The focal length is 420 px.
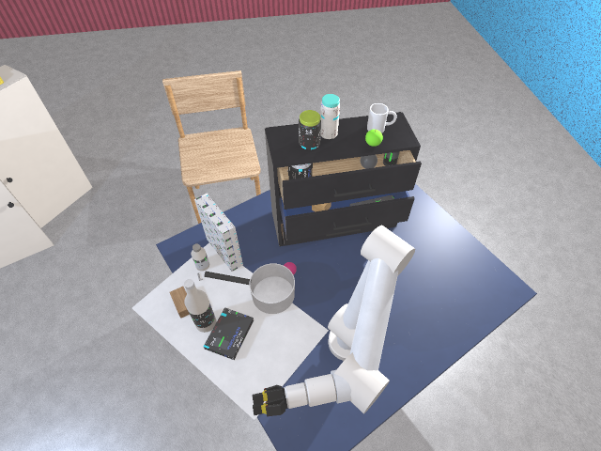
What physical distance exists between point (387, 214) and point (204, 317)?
767 mm

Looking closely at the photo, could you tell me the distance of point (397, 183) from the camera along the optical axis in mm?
1510

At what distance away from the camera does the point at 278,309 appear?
1591 mm

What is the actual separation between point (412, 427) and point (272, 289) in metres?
1.052

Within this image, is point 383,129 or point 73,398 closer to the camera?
point 383,129

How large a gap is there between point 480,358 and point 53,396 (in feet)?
7.182

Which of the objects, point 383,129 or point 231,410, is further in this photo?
point 231,410

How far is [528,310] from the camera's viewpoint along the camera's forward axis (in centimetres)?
239.4

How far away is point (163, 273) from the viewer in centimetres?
256.4

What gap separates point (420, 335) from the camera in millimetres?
1556

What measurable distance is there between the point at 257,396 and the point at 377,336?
35.0 centimetres

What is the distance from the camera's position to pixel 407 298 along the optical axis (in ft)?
5.414

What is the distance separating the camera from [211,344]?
59.85 inches

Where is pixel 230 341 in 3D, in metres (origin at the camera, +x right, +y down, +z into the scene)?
(-0.248, 0.415, 1.525)

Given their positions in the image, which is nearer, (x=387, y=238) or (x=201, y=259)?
(x=387, y=238)

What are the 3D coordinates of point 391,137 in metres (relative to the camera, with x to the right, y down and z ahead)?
(0.329, -0.319, 1.503)

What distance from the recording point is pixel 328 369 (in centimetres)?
148.6

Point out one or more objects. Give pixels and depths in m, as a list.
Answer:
- box (219, 231): 1.539 m
- bottle (200, 257): 1.659 m
- jar (330, 116): 1.406 m
- pot (267, 287): 1.681 m
